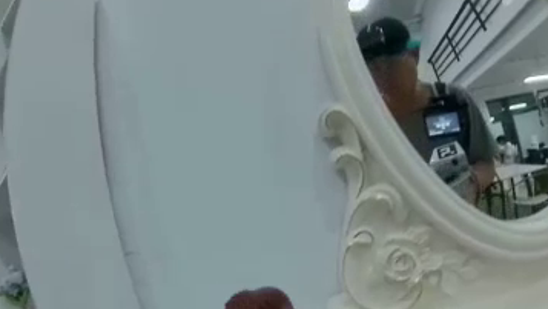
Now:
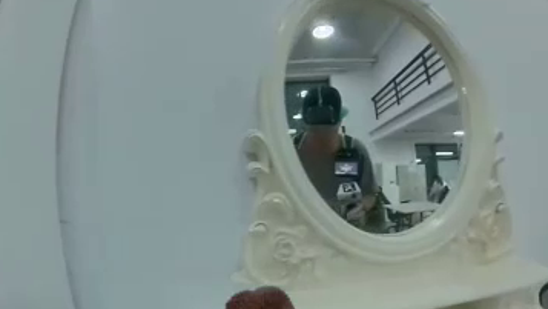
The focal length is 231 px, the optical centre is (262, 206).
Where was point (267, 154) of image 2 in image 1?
[356, 133]
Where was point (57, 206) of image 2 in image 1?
[118, 239]
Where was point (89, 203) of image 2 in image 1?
[150, 232]
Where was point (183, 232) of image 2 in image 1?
[260, 253]
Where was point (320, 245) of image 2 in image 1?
[446, 248]
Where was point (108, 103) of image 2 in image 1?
[148, 118]
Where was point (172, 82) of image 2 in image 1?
[212, 74]
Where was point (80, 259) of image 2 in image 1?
[150, 291]
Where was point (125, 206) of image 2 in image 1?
[187, 230]
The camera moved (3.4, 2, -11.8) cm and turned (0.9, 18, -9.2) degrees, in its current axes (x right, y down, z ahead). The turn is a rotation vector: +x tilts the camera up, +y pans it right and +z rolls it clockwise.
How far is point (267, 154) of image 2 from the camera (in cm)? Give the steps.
Same point in image 1: (356, 133)
Lens distortion: too large to triangulate
Depth by eye ≈ 44.2 cm
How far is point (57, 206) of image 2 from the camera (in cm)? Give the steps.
Same point in image 1: (118, 239)
Lens distortion: too large to triangulate
Depth by eye ≈ 51.8 cm
